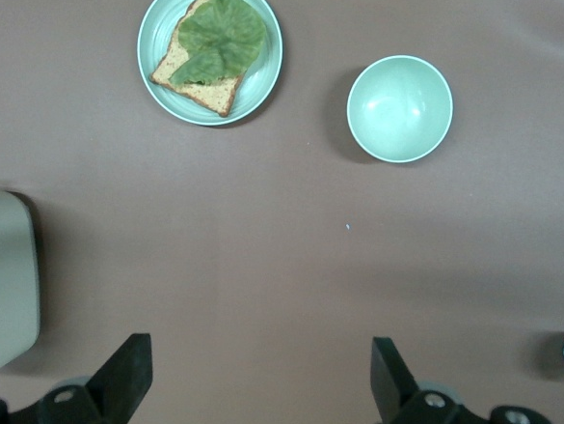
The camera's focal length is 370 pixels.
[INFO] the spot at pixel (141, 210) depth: 55.4 cm
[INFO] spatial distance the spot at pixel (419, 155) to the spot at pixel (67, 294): 55.4 cm
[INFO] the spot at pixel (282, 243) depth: 55.1 cm
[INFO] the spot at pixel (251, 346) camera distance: 56.8 cm
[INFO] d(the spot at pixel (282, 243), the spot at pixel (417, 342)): 25.4 cm
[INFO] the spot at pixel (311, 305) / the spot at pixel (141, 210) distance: 29.1 cm
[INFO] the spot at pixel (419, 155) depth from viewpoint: 48.1 cm
